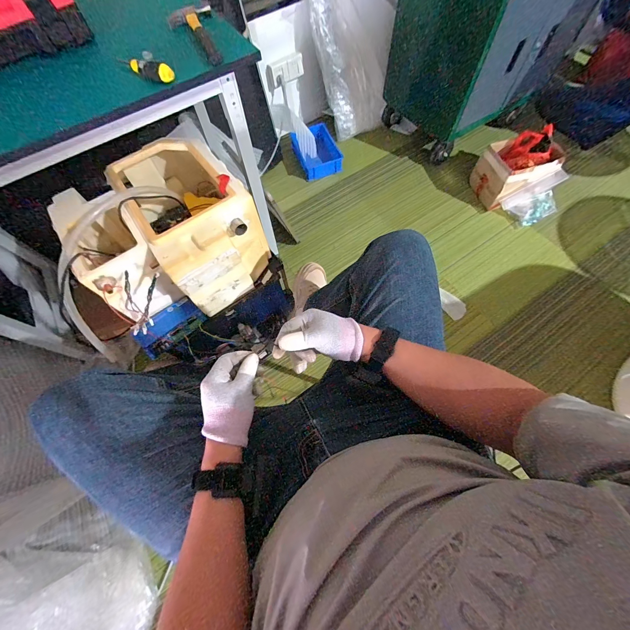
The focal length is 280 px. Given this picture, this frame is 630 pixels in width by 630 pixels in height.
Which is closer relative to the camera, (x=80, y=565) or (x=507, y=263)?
(x=80, y=565)

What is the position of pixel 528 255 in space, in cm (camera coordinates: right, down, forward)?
(92.5, -26.1, 122.7)

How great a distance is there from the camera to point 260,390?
1.004 meters

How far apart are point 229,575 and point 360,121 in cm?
185.5

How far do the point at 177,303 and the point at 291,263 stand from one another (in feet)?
2.021

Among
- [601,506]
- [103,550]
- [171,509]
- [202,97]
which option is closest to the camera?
[601,506]

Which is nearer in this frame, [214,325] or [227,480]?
[227,480]

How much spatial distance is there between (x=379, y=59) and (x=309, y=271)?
1214 mm

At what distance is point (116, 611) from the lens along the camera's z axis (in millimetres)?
679

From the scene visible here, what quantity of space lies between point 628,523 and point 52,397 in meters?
0.568

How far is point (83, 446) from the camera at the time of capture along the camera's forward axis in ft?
1.175

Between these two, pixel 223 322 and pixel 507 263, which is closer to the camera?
pixel 223 322

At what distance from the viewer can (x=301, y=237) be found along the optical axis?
1.234 metres

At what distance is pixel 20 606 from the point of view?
52.2cm

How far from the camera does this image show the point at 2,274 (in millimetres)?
1005

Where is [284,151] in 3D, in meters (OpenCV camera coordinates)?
(-0.157, -0.838, 1.451)

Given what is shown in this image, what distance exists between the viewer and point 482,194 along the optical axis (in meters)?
1.331

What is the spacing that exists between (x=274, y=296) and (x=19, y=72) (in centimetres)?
73.9

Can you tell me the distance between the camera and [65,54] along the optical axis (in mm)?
623

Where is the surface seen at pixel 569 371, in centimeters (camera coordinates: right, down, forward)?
(96.0, 21.5, 106.5)

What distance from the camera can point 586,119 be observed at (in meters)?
1.685

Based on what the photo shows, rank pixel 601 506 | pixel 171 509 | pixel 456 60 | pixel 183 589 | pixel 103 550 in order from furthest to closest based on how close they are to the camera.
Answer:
pixel 456 60 → pixel 103 550 → pixel 171 509 → pixel 183 589 → pixel 601 506

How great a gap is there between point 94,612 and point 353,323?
0.892m
